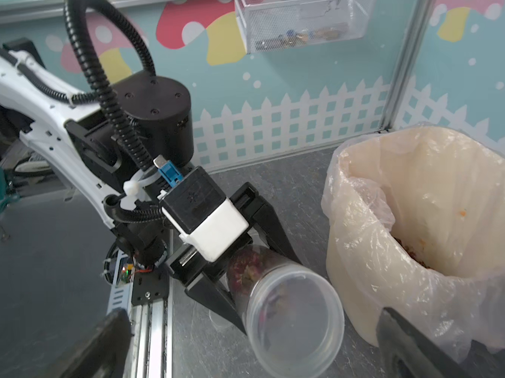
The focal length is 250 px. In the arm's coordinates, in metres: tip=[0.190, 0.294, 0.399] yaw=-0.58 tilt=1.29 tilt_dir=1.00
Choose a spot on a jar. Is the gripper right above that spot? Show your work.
Jar: at (294, 314)
Where the gripper would land: (260, 367)
Error right in the picture ≈ 0.019 m
Error up in the picture ≈ 0.022 m
Picture right, in the arm's axes = (cos(yaw), sin(yaw)) = (cos(-0.58), sin(-0.58)) = (0.836, -0.548)
Picture up, in the arm's axes = (-sin(yaw), cos(yaw)) = (0.548, 0.836)
Move = error right · picture right + error up · picture up = 0.019 · (0.836, -0.548) + 0.022 · (0.548, 0.836) = (0.028, 0.008) m
New position = tip + move = (0.190, 0.294) + (0.028, 0.008) = (0.218, 0.302) m
Distance to move = √(0.028² + 0.008²) = 0.029 m
Lined up (within 0.02 m)? 0.029 ≥ 0.02, so no
